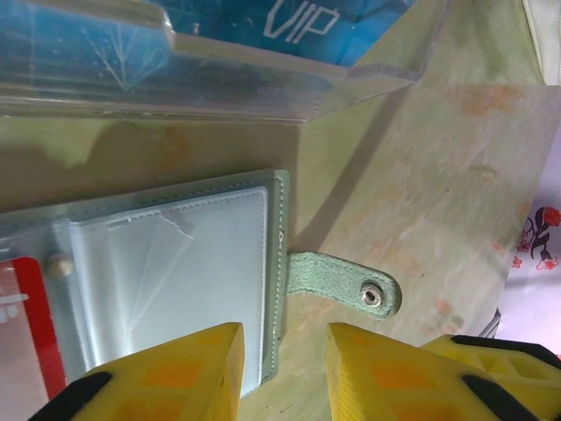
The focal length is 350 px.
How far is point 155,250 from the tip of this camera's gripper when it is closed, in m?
0.042

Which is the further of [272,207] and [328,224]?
[328,224]

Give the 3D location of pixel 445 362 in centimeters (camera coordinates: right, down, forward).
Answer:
(3.3, 3.0, 6.8)

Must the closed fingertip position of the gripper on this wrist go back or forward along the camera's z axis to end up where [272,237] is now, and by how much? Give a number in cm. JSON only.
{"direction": "forward", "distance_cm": 3.8}

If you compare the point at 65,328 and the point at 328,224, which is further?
the point at 328,224

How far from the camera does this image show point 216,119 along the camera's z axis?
111mm

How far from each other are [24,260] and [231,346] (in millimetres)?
52

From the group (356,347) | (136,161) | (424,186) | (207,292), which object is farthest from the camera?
(424,186)

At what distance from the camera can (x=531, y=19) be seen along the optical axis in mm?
263

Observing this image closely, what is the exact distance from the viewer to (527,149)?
39.2 centimetres

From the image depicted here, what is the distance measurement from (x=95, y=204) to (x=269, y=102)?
0.199 ft

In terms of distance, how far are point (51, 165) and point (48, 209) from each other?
0.011m

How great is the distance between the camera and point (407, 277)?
0.260m

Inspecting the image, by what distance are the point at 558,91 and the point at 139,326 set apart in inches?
20.29

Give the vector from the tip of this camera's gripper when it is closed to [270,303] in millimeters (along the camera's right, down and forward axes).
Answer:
(-5, 10, 49)

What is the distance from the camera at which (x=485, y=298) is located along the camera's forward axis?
19.02 inches

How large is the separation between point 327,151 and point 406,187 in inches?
3.36

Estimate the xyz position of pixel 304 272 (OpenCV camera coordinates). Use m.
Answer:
(0.011, 0.029, 0.159)

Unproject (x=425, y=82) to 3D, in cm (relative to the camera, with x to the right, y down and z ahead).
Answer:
(8.2, -7.2, 19.2)

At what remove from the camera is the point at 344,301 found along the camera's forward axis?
0.504 ft

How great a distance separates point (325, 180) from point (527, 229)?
22.22 inches

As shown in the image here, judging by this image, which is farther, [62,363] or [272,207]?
[272,207]

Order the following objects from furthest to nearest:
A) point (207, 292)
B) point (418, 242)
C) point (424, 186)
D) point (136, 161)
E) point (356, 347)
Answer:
point (418, 242) > point (424, 186) > point (207, 292) > point (136, 161) > point (356, 347)

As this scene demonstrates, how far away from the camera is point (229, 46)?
6.4 centimetres

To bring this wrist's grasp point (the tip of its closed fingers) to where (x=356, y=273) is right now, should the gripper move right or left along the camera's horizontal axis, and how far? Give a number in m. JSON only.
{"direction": "right", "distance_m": 0.031}

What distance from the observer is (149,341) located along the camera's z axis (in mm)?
108

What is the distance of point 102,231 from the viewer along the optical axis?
89 millimetres
